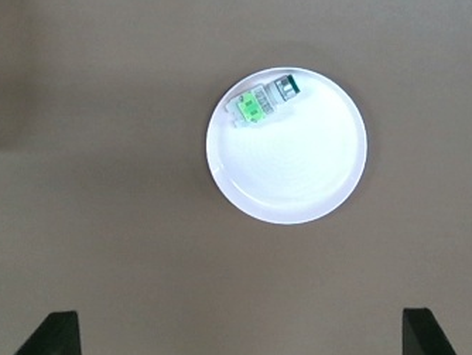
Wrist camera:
The real-world width of the plate at x=291, y=167 is close to 18.4 cm.
The image puts the plate at x=291, y=167 at a depth of 65.0 cm.
